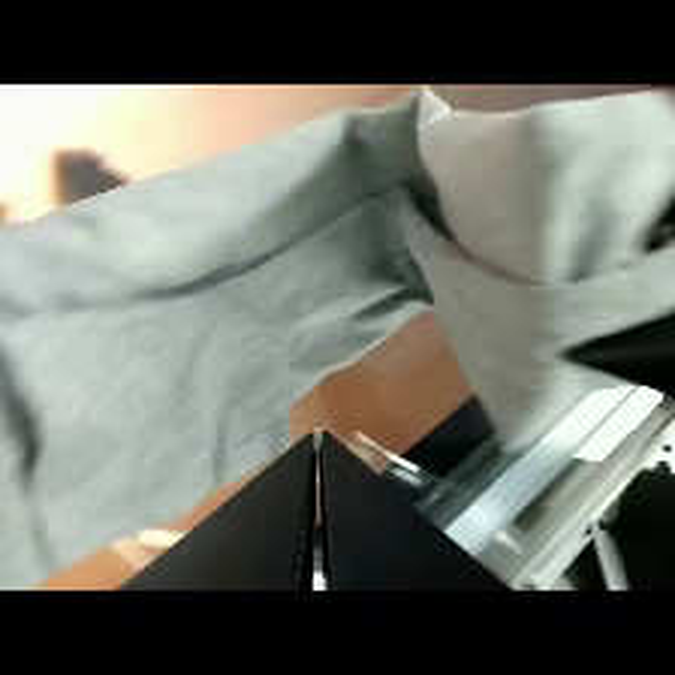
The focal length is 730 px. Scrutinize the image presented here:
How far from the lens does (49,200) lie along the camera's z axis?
358 millimetres

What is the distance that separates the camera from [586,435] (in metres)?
0.672

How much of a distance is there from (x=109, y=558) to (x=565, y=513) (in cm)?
42.8

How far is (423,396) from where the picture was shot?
555mm

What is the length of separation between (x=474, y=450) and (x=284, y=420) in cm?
21.3

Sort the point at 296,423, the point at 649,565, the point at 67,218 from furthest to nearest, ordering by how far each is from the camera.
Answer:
the point at 649,565 → the point at 296,423 → the point at 67,218

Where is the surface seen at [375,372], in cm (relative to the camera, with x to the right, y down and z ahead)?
(4.3, 1.6, 52.0)

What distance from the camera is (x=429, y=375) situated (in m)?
0.555

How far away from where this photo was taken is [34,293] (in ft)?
1.155

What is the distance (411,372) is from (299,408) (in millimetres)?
103

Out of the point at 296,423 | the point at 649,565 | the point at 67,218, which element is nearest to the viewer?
the point at 67,218

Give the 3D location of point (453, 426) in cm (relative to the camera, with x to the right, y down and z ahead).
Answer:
(11.2, 6.2, 58.4)

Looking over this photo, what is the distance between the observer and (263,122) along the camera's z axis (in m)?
0.425

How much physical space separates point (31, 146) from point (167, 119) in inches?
2.93

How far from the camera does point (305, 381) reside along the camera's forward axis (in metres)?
0.467

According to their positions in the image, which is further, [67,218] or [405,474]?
[405,474]

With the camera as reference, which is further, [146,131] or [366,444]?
[366,444]

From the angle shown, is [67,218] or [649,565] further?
[649,565]

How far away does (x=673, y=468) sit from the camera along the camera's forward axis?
0.724 m

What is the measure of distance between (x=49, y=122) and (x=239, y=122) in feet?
0.355

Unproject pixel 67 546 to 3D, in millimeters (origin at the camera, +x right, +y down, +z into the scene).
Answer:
(-134, 108, 393)

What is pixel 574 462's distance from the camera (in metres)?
0.665

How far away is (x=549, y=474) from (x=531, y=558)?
0.076 m
